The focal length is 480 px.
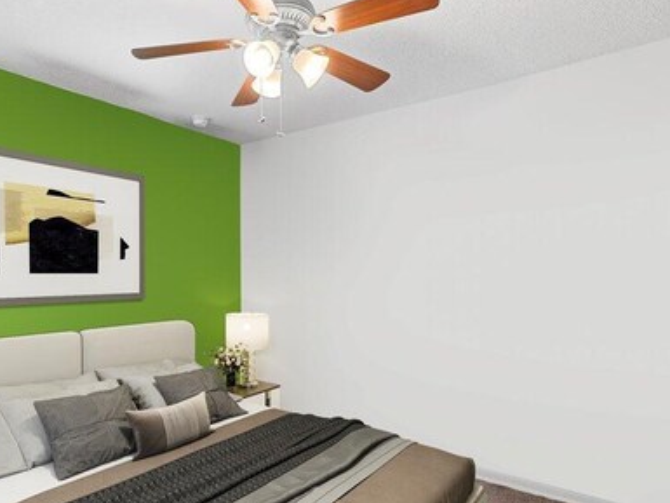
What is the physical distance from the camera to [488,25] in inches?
108

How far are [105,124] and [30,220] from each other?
95cm

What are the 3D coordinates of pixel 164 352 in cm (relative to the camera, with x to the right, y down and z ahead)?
(-135, 80, 357)

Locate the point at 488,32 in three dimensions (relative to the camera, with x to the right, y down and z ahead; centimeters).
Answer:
(79, -117, 283)

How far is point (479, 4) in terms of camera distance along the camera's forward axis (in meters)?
2.53

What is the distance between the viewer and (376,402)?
157 inches

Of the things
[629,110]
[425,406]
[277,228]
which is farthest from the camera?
[277,228]

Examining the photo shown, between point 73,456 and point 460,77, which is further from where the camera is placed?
point 460,77

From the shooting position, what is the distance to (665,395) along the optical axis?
3062 millimetres

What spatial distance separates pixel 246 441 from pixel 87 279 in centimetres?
167

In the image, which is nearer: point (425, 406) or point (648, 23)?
point (648, 23)

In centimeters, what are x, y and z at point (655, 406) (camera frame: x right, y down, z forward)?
(181, 91, 308)

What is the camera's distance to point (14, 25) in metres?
2.29

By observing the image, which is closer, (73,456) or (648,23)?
(73,456)

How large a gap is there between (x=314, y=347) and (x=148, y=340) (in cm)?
150

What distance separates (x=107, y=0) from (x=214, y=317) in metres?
2.84

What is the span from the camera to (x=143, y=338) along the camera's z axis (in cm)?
341

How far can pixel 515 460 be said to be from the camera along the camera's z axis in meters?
3.45

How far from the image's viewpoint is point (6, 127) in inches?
108

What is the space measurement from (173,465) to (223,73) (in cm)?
236

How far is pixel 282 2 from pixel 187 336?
2.76 metres

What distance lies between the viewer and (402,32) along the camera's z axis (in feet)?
8.98

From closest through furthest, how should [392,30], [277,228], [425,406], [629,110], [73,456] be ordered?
[73,456] < [392,30] < [629,110] < [425,406] < [277,228]
